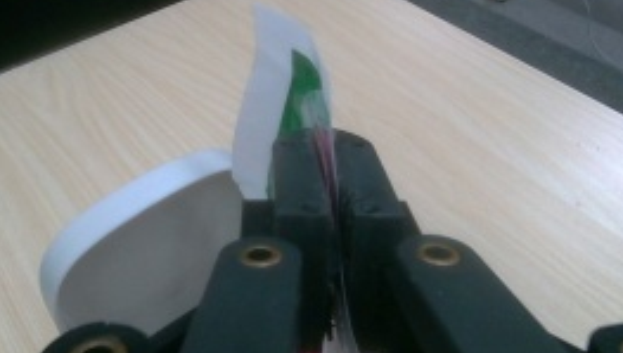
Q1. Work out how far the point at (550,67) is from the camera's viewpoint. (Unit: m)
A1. 1.460 m.

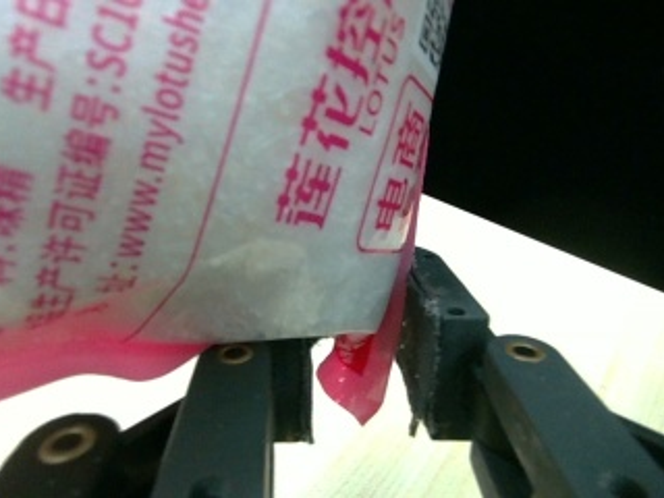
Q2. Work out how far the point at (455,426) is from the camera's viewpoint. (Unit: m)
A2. 0.082 m.

